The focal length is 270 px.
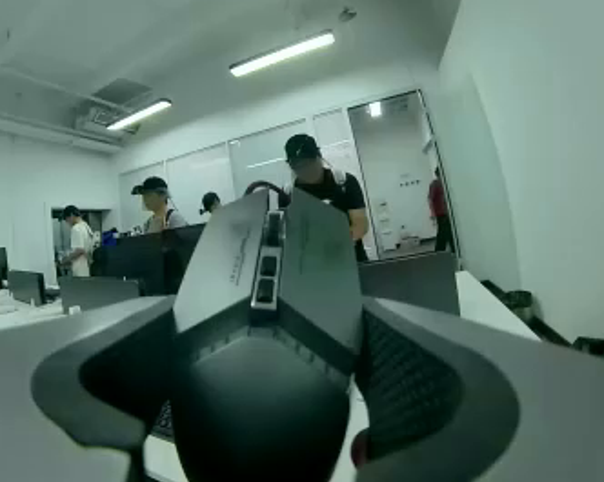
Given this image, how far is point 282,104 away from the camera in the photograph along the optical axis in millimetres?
3135

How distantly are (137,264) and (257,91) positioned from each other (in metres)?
2.803

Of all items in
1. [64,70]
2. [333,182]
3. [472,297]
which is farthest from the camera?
[64,70]

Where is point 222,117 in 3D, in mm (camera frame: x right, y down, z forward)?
(-1087, -1667, 3381)

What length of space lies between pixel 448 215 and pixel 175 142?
3.881m

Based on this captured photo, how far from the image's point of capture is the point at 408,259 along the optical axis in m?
0.800

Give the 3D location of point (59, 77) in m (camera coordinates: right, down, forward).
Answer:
(-3.385, -2.063, 2.482)

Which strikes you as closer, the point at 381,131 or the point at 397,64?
the point at 397,64

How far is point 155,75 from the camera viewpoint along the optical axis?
126.00 inches

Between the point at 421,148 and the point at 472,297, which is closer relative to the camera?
the point at 472,297

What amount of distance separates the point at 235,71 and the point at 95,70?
7.161 ft

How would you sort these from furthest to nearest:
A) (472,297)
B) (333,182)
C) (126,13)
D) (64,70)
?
(64,70) > (126,13) > (333,182) > (472,297)

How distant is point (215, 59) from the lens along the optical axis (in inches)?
125.73

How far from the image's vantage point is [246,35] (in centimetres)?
279.7

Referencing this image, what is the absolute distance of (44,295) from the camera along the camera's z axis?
158.9cm

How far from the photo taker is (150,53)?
7.967 ft

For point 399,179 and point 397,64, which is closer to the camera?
point 397,64

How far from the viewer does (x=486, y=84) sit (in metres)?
1.643

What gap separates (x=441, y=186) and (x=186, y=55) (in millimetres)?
3731

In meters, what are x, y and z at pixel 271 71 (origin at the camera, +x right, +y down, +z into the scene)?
(-0.367, -2.169, 3.073)

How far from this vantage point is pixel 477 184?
8.038 feet

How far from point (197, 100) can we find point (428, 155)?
3296mm

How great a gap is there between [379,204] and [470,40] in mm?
2219
